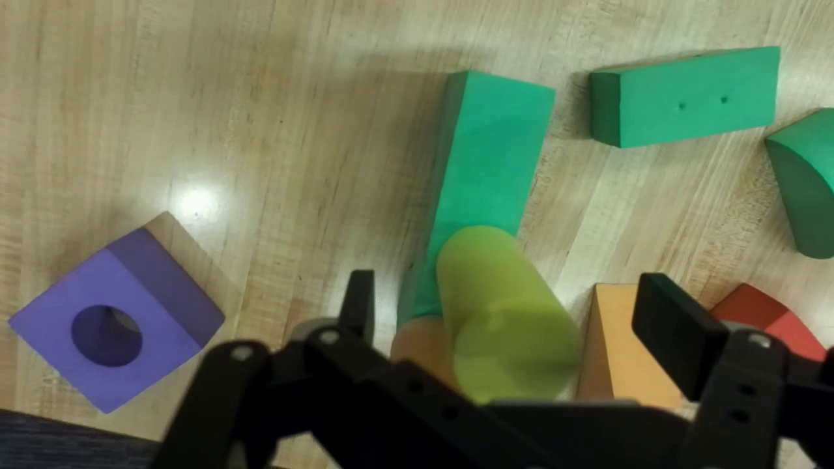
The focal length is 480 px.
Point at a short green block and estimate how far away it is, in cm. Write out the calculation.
Pixel: (700, 94)
Edges: (680, 60), (693, 138)
Size in pixels = √((693 − 680)² + (138 − 60)²) = 79 px
Physical size ≈ 3.8 cm
Depth = focal length × physical size / size in pixels = 480 × 3.8 / 79 = 23.1 cm
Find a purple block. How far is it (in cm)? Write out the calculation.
Pixel: (152, 328)
Edges: (76, 268), (162, 378)
Size in pixels = √((162 − 76)² + (378 − 268)²) = 140 px
Physical size ≈ 7.4 cm
Depth = focal length × physical size / size in pixels = 480 × 7.4 / 140 = 25.4 cm
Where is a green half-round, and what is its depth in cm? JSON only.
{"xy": [808, 182], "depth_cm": 25.7}
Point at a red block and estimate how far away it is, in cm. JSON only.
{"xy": [778, 313], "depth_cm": 26.9}
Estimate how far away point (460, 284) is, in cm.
16.5
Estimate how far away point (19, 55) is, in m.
0.26
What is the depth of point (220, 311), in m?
0.30
